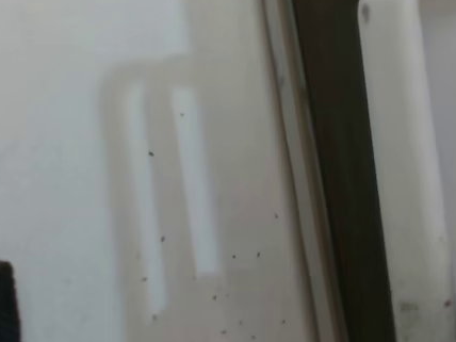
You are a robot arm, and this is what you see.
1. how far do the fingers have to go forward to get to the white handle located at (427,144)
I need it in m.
Close to 0.012 m.
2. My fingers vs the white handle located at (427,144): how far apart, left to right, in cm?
Looks like 3.3 cm to the right.
